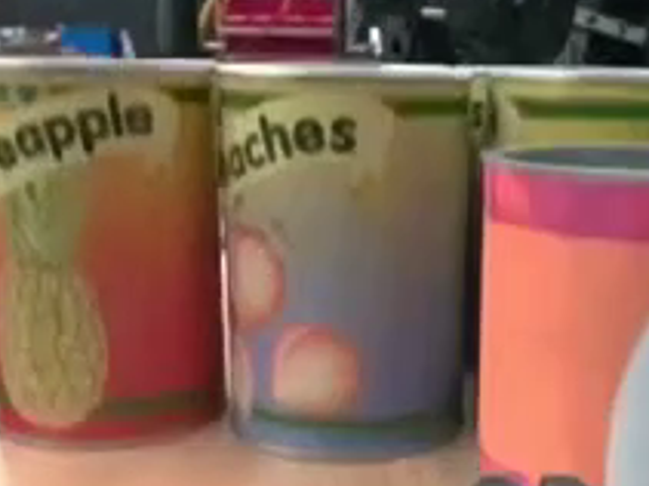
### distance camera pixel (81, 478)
approximately 0.253 meters

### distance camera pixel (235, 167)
approximately 0.256 meters

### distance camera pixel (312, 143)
approximately 0.242 meters

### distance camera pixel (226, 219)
approximately 0.264 meters

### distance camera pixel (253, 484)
approximately 0.247 meters

